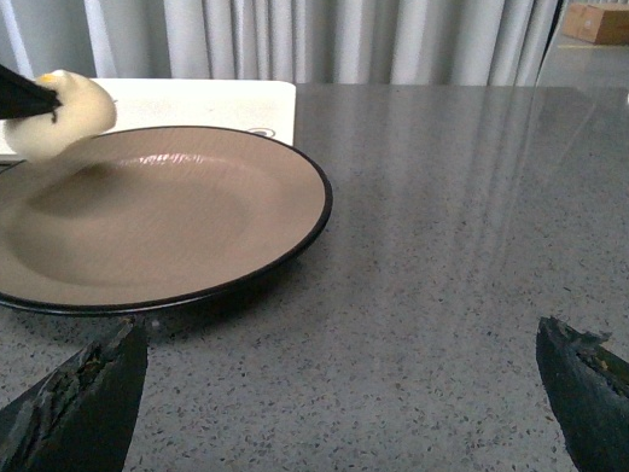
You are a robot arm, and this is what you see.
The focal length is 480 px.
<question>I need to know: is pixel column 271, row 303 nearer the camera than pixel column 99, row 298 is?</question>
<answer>Nope.</answer>
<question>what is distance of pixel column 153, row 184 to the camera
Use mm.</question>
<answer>358mm.</answer>
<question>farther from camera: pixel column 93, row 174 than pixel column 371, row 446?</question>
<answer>Yep.</answer>
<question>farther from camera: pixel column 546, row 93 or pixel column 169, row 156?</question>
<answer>Pixel column 546, row 93.</answer>
